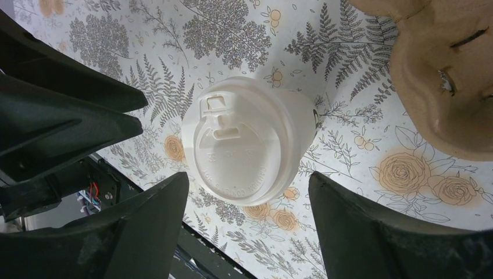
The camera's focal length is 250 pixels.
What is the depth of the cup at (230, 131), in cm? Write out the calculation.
Physical span ~ 8.3 cm
Edges: (187, 110), (298, 164)
Apparent span = sqrt((298 - 187)**2 + (164 - 110)**2) = 123 px
Depth = focal length * physical span / apparent span = 250 * 8.3 / 123 = 16.9 cm
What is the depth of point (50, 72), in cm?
16.7
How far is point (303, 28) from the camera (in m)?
0.242
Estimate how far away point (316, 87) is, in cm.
25.1
